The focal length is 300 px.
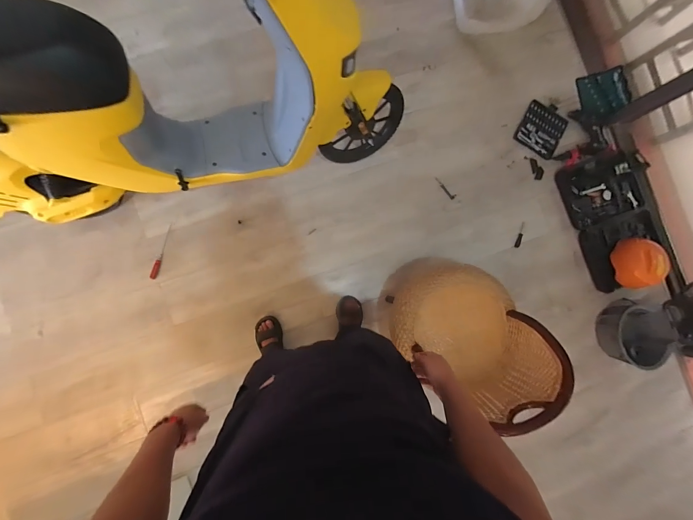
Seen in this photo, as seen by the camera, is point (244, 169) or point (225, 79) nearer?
point (244, 169)

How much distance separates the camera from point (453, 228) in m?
1.535

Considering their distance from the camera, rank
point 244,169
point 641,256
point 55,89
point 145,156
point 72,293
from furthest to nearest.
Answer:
point 641,256 → point 72,293 → point 244,169 → point 145,156 → point 55,89

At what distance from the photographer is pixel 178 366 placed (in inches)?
50.71

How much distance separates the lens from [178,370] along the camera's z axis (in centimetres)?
128.6

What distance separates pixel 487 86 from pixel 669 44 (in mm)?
882

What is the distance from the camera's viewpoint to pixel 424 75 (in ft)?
4.899

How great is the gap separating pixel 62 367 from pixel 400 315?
53.38 inches

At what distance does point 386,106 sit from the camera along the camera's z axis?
4.092 feet

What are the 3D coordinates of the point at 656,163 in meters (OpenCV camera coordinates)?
(1.691, -0.529, 1.649)

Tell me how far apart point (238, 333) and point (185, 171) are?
0.714 m

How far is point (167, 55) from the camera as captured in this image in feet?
4.464

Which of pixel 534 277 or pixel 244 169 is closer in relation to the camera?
pixel 244 169

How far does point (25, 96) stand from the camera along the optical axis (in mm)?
699

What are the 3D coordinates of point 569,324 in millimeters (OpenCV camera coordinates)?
(1193, 344, 1617)

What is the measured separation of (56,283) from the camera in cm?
122.4

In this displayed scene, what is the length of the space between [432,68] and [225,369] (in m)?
1.724

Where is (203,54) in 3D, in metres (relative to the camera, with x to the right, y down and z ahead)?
(-0.665, -0.952, 1.403)

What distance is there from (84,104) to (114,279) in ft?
2.443

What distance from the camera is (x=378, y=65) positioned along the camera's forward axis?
59.59 inches

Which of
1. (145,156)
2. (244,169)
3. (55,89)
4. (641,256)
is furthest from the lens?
(641,256)

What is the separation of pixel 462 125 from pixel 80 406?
2069 millimetres
